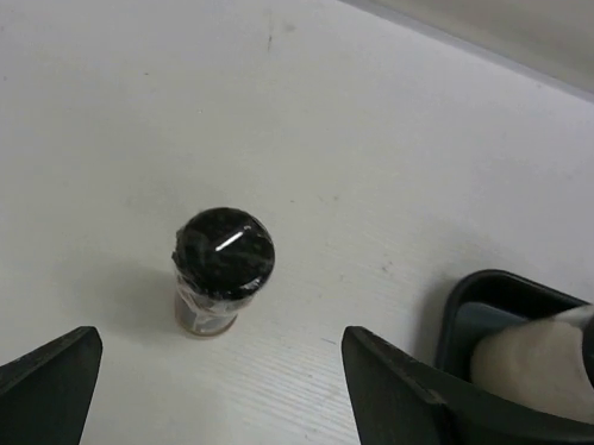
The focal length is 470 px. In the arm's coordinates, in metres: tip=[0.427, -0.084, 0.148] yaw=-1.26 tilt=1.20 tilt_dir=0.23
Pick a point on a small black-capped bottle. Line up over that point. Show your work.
Small black-capped bottle: at (223, 256)
Spot straight below the gripper: (184, 382)
Error right in the picture ~ 0.005 m
Error up in the picture ~ 0.038 m
Picture right, in the arm's axes = (cos(yaw), sin(yaw)) = (cos(-1.26), sin(-1.26)) = (0.306, -0.952)
Picture up, in the arm's axes = (-sin(yaw), cos(yaw)) = (0.952, 0.306)
Move = error right * picture right + error up * picture up = 0.005 * (0.306, -0.952) + 0.038 * (0.952, 0.306) = (0.038, 0.007) m
New position = tip + move = (0.427, -0.084) + (0.038, 0.007) = (0.465, -0.077) m
Length of the move = sqrt(0.038**2 + 0.007**2) = 0.039 m
Lined up already (within 0.02 m)? 0.039 >= 0.02, so no
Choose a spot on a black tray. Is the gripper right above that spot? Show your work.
Black tray: at (493, 300)
Spot straight below the gripper: (184, 382)
Error right in the picture ~ 0.206 m
Error up in the picture ~ 0.056 m
Picture right, in the arm's axes = (cos(yaw), sin(yaw)) = (cos(-1.26), sin(-1.26)) = (0.306, -0.952)
Picture up, in the arm's axes = (-sin(yaw), cos(yaw)) = (0.952, 0.306)
Move = error right * picture right + error up * picture up = 0.206 * (0.306, -0.952) + 0.056 * (0.952, 0.306) = (0.116, -0.179) m
New position = tip + move = (0.427, -0.084) + (0.116, -0.179) = (0.543, -0.263) m
Length of the move = sqrt(0.116**2 + (-0.179)**2) = 0.213 m
Lined up (within 0.02 m)? 0.213 >= 0.02, so no
